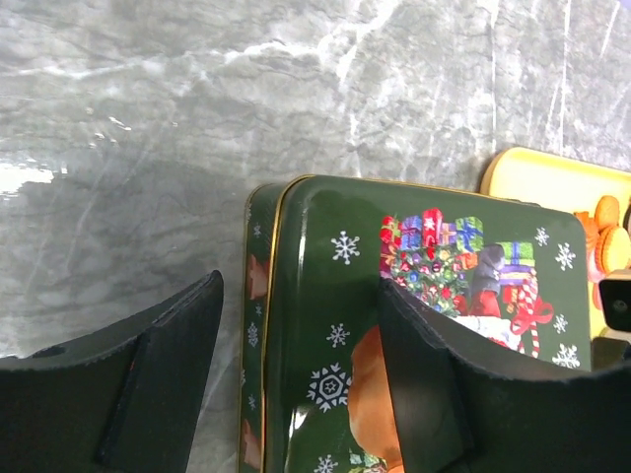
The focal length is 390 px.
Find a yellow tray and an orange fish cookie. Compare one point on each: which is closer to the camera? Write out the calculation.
Yellow tray: at (550, 181), depth ≈ 32.4 cm
Orange fish cookie: at (607, 209), depth ≈ 37.5 cm
Depths: 32.4 < 37.5
Closer to the camera: yellow tray
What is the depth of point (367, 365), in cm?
15.4
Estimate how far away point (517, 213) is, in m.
0.19
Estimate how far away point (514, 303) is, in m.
0.18
